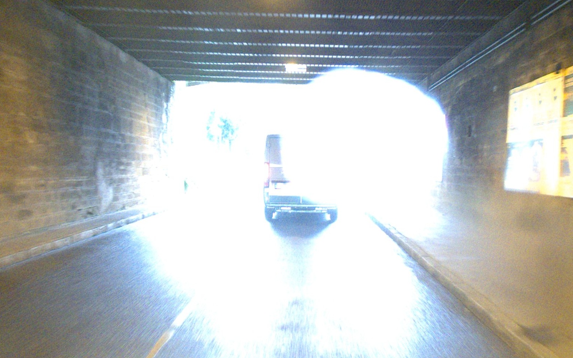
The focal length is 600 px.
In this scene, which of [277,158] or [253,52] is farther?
[253,52]

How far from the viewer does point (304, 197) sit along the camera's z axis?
15.3m

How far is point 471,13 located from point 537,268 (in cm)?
625

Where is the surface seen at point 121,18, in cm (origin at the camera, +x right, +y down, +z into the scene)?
(-380, -353, 1404)

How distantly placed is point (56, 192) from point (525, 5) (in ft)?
30.9

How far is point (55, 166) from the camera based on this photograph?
11.9 m

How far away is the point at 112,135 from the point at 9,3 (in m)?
5.52

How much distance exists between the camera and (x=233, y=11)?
40.6 feet

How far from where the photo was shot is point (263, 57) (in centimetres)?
1840

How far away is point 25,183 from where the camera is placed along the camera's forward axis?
34.8ft

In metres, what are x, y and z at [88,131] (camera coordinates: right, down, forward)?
(-4.39, -1.01, 13.58)

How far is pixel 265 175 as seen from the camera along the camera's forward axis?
15.3 meters

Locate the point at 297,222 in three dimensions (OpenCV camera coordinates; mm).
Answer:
(284, 1053, 15516)

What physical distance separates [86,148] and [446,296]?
30.0ft

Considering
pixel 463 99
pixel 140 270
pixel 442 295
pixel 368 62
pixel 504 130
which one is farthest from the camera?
pixel 368 62

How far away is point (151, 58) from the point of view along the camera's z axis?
60.9 feet

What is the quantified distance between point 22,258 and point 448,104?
11472 millimetres

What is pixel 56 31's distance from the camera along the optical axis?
11948 millimetres

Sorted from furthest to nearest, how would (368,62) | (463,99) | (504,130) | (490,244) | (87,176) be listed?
(368,62) → (463,99) → (87,176) → (504,130) → (490,244)

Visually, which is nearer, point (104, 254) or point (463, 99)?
point (104, 254)

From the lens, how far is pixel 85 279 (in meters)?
8.18

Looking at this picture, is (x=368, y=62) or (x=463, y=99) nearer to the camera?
(x=463, y=99)

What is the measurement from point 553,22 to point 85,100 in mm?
9638
